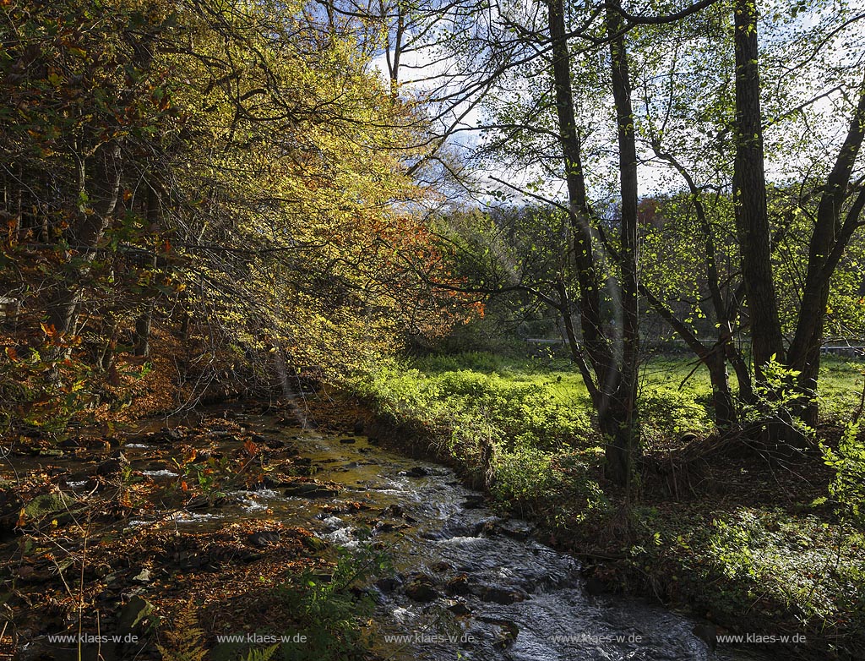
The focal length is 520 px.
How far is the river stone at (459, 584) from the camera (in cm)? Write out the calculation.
Edge pixels: (445, 585), (470, 585)
Actual size ≈ 26.8 cm
Size in the image = 470 - 445 = 25 px
Distance from the camera = focal length × actual size / size in the image = 520 × 26.8 / 25 = 557.4 cm
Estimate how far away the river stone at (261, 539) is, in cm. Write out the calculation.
Edge pixels: (247, 540), (279, 537)
Actual size ≈ 37.8 cm
Size in the image = √((279 - 247)² + (540 - 537)²) = 32 px
Distance from the camera = focal length × actual size / size in the image = 520 × 37.8 / 32 = 614.2 cm
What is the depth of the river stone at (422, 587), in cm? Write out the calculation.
Edge pixels: (404, 591), (438, 591)
Actual size ≈ 35.6 cm
Size in the image = 438 - 404 = 34 px
Distance from the camera = focal length × actual size / size in the image = 520 × 35.6 / 34 = 544.5 cm
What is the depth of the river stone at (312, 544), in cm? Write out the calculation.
Edge pixels: (302, 537), (323, 549)
Actual size ≈ 28.8 cm
Size in the image = √((323 - 302)² + (549 - 537)²) = 24 px
Distance from the camera = focal length × actual size / size in the image = 520 × 28.8 / 24 = 624.0 cm
